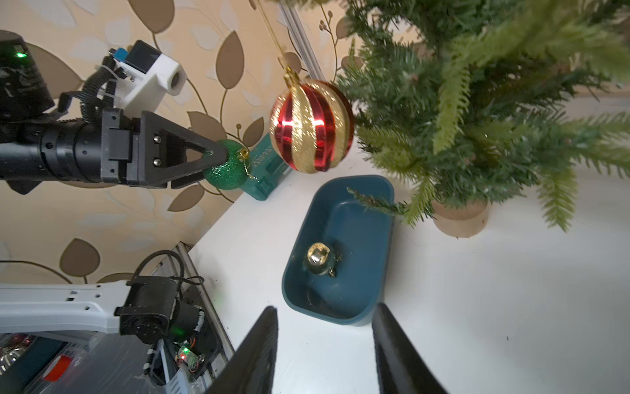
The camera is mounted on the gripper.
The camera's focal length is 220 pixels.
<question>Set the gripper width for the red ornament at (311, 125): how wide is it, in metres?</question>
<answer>approx. 0.07 m</answer>
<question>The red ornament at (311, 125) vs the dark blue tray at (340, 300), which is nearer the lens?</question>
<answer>the red ornament</answer>
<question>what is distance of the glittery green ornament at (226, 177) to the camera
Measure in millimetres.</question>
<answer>approx. 246 mm</answer>
